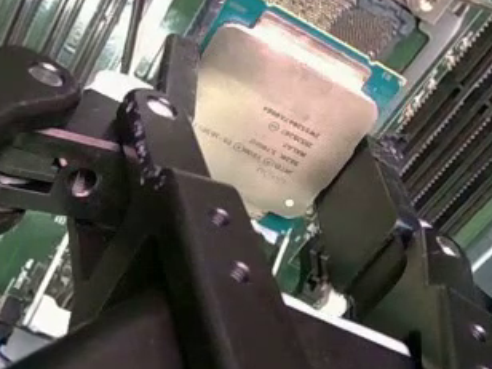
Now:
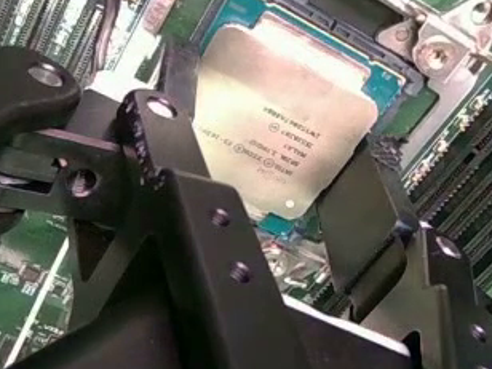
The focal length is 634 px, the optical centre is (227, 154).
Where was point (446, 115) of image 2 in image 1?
[435, 55]
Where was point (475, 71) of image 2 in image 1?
[460, 13]
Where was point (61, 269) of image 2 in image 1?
hidden
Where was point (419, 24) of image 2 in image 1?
out of view
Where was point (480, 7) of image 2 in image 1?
out of view
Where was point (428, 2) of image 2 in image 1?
out of view
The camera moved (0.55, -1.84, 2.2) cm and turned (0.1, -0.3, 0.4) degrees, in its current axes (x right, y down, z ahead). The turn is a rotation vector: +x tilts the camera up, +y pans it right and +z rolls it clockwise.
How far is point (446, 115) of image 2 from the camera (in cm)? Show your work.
In image 1: (435, 55)
Lens distortion: small
Without the rotation = (435, 55) rotated by (-0.1, 0.3, -0.4) degrees = (438, 54)
Parallax in y = 54 − 115 = -61 px
Pixels from centre = 54 − 154 = -100 px
Depth = (focal length × move down − pixels from centre × move ahead) ÷ parallax = (634 × (-1.84) − (-100) × 2.2) ÷ (-61) = (-1166.56 − (-220)) ÷ (-61) = -946.56 ÷ (-61) = 15.5 cm
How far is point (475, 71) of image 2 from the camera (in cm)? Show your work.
In image 1: (460, 13)
Lens distortion: small
Without the rotation = (460, 13) rotated by (-0.1, 0.3, -0.4) degrees = (463, 12)
Parallax in y = 12 − 71 = -59 px
Pixels from centre = 12 − 154 = -142 px
Depth = (focal length × move down − pixels from centre × move ahead) ÷ parallax = (634 × (-1.84) − (-142) × 2.2) ÷ (-59) = (-1166.56 − (-312.4)) ÷ (-59) = -854.16 ÷ (-59) = 14.5 cm
